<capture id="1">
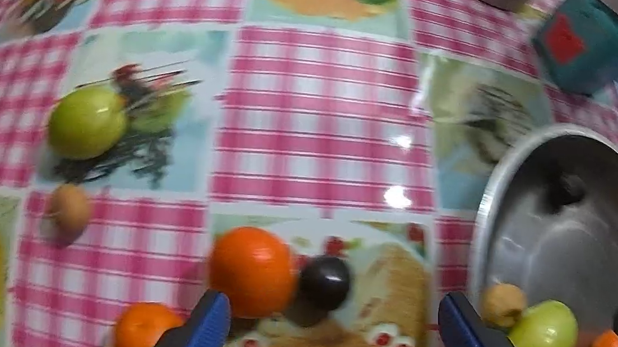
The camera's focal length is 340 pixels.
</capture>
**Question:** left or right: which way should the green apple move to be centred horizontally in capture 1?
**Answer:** right

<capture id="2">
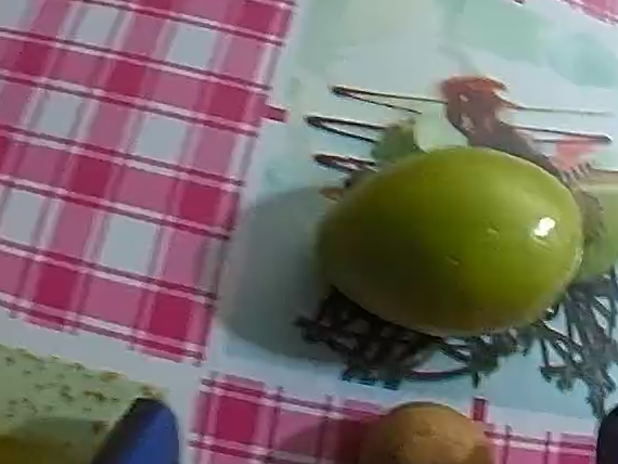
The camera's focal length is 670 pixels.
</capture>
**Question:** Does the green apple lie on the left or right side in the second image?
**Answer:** right

